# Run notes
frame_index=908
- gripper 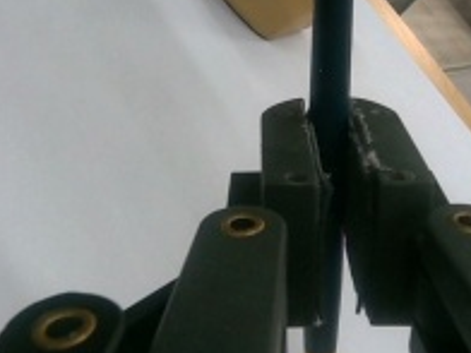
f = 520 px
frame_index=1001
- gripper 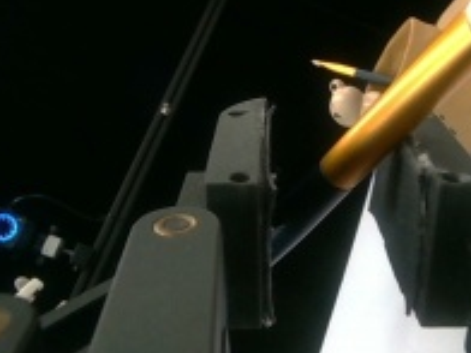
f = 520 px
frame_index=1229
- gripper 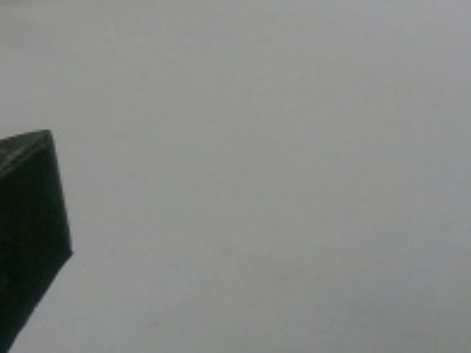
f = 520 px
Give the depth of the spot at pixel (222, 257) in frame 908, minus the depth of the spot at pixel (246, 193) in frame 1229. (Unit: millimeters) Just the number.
-154
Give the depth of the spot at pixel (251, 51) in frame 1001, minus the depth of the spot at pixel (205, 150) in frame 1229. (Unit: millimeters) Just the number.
1017
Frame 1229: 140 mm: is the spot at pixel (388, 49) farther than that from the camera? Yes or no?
yes
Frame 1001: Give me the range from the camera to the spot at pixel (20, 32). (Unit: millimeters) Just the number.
1172
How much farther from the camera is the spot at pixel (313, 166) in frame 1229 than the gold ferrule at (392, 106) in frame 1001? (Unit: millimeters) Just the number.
143
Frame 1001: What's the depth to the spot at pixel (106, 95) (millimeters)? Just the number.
1191
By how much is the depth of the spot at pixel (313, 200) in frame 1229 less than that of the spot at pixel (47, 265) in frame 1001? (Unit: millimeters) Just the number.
904
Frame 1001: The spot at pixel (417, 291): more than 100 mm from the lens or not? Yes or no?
no
